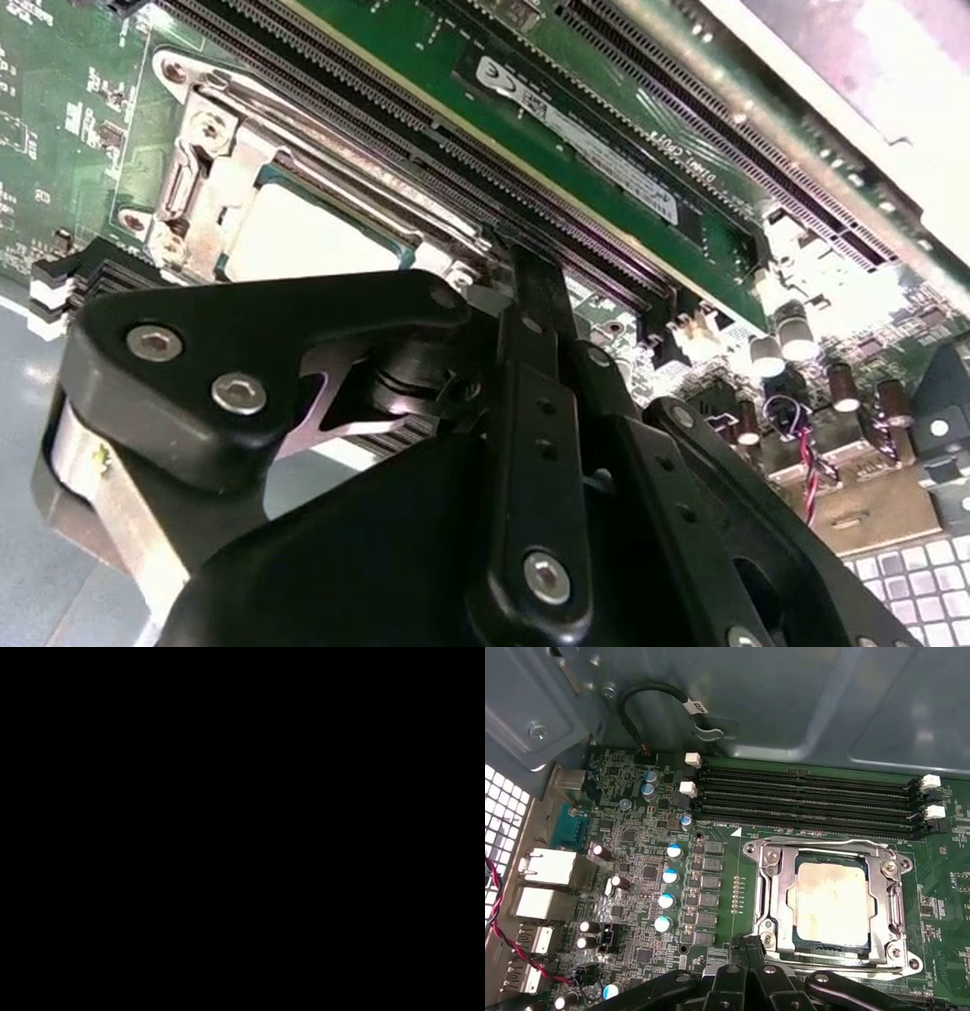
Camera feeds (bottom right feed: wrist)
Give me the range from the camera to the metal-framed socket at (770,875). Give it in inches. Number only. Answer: 6.9
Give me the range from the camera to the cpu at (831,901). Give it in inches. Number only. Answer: 6.5
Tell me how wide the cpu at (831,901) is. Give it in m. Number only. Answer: 0.044
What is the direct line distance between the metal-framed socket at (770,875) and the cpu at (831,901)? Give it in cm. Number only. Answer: 3.6
